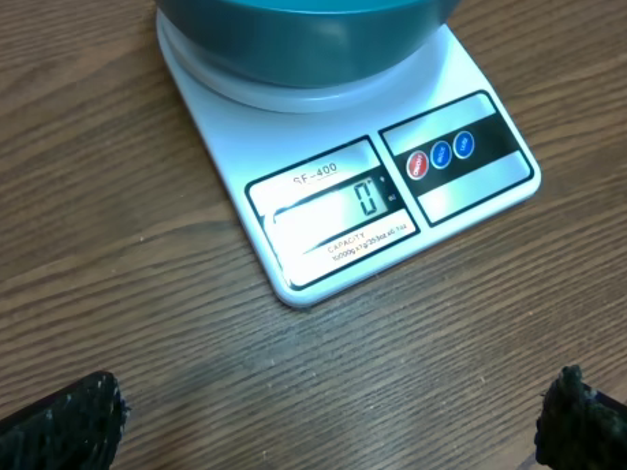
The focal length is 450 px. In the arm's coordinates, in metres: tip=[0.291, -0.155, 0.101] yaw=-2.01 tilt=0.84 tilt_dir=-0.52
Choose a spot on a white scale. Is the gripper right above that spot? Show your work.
White scale: at (370, 164)
Spot straight below the gripper: (315, 409)
Error right in the picture ≈ 0.023 m
Error up in the picture ≈ 0.113 m
Picture right, in the arm's axes = (cos(yaw), sin(yaw)) = (cos(-2.01), sin(-2.01)) = (-0.425, -0.905)
Picture up, in the arm's axes = (-sin(yaw), cos(yaw)) = (0.905, -0.425)
Move = error right × picture right + error up × picture up = 0.023 × (-0.425, -0.905) + 0.113 × (0.905, -0.425) = (0.092, -0.069) m
Target = tip + move = (0.291, -0.155) + (0.092, -0.069) = (0.383, -0.224) m
Length of the move = √(0.092² + (-0.069)²) = 0.115 m
Lined up (within 0.02 m)? 0.115 ≥ 0.02, so no
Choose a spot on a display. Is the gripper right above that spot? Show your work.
Display: at (336, 211)
Spot straight below the gripper: (315, 409)
Error right in the picture ≈ 0.008 m
Error up in the picture ≈ 0.087 m
Picture right, in the arm's axes = (cos(yaw), sin(yaw)) = (cos(-2.01), sin(-2.01)) = (-0.425, -0.905)
Picture up, in the arm's axes = (-sin(yaw), cos(yaw)) = (0.905, -0.425)
Move = error right × picture right + error up × picture up = 0.008 × (-0.425, -0.905) + 0.087 × (0.905, -0.425) = (0.075, -0.044) m
Target = tip + move = (0.291, -0.155) + (0.075, -0.044) = (0.366, -0.199) m
Length of the move = √(0.075² + (-0.044)²) = 0.087 m
Lined up (within 0.02 m)? 0.087 ≥ 0.02, so no
